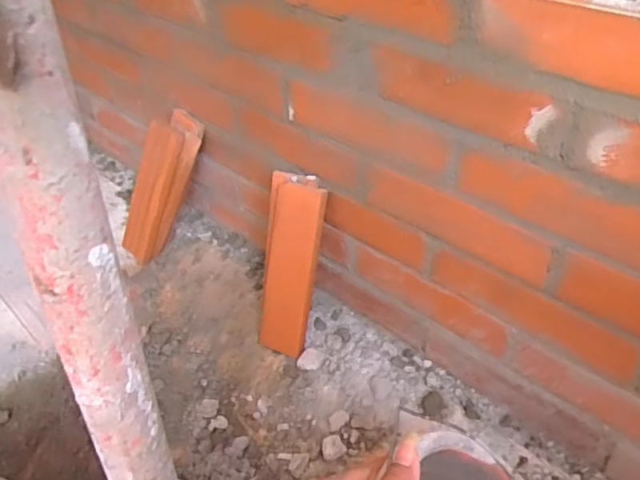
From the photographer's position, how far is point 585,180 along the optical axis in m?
0.483

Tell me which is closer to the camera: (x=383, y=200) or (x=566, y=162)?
(x=566, y=162)

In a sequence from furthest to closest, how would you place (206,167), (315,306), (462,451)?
(206,167), (315,306), (462,451)

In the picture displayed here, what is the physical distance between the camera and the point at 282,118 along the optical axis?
734mm

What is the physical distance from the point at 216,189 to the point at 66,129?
29.34 inches

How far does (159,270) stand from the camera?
934 millimetres

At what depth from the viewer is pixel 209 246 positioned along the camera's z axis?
98.7 centimetres

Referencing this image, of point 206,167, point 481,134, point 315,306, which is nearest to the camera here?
point 481,134

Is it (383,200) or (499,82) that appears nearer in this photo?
(499,82)

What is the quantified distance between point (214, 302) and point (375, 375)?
0.279 metres

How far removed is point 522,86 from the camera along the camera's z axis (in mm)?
479

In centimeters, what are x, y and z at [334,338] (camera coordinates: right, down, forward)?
(1.9, 13.6, 80.6)

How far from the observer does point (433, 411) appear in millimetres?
716

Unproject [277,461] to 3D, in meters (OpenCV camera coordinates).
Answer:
(-0.050, 0.257, 0.674)

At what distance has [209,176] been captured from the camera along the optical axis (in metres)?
0.971

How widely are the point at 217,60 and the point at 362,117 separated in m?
0.262

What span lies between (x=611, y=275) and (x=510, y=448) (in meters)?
0.273

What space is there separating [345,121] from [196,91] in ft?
1.007

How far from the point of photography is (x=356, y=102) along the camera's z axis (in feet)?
2.063

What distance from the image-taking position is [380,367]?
766mm

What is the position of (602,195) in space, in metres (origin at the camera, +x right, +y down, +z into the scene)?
(0.233, -0.037, 0.479)

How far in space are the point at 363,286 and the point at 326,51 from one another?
1.079ft
